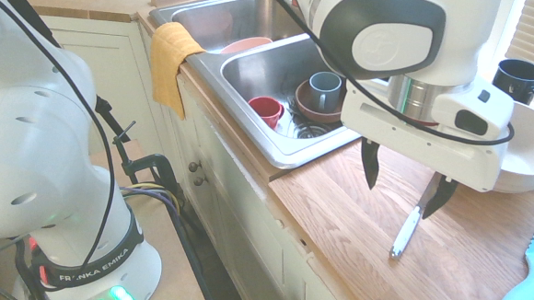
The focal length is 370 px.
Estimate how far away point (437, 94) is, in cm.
36.4
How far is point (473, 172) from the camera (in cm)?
40.0
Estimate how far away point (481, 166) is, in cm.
38.9
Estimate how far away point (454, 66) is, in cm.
35.0
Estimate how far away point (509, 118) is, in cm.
36.6
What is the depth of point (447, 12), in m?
0.316
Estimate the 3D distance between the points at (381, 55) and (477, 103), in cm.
12.6
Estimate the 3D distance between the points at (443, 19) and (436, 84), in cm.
7.5
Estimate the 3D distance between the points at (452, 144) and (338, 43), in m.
0.193
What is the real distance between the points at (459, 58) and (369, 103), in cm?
13.4
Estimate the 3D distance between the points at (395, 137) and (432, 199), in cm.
9.5
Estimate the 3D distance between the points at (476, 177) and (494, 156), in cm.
4.1
